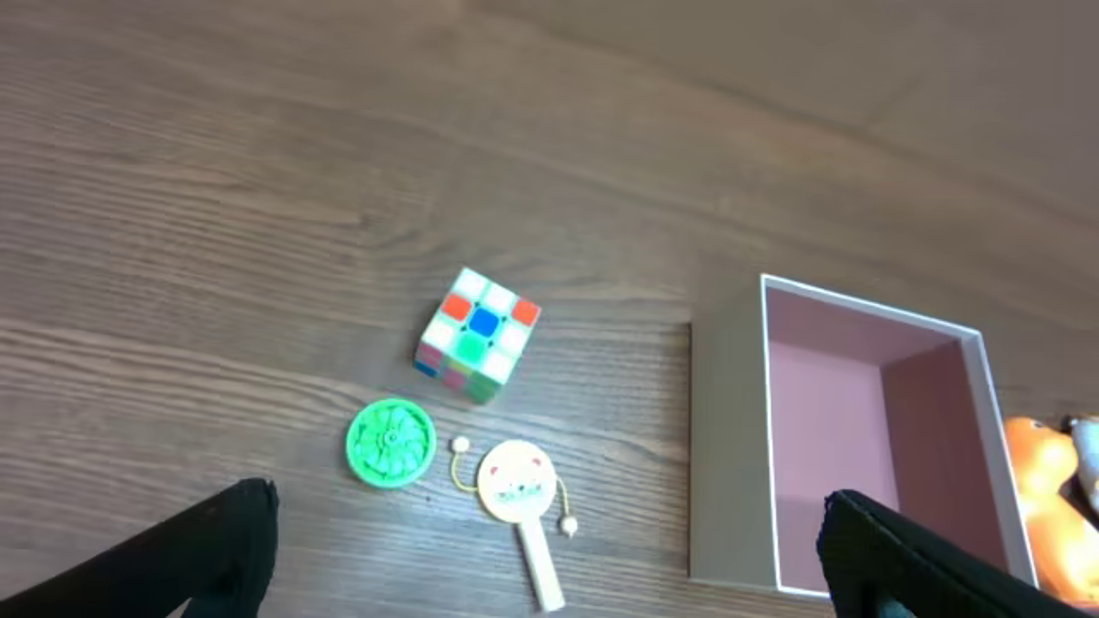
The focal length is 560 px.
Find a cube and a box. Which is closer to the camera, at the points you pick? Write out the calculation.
Cube: pixel (478, 332), depth ≈ 33.3 cm
Box: pixel (845, 395), depth ≈ 46.8 cm
Comparison: 33.3 < 46.8
Closer: cube
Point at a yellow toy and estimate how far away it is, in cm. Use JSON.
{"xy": [1062, 534], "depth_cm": 40.5}
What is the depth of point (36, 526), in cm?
28.3
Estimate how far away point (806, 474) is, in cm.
42.9
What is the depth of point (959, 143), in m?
0.599
